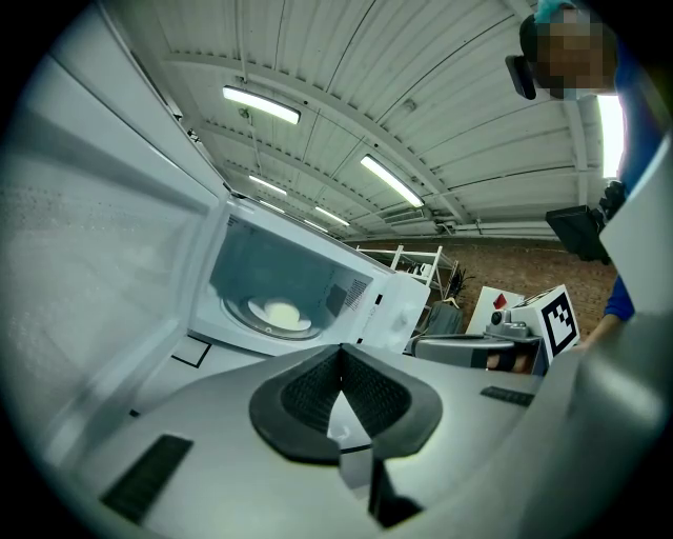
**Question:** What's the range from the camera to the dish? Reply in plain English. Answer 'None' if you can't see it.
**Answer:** Maybe 30.7 cm.

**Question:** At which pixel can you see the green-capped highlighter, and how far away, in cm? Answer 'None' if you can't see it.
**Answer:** None

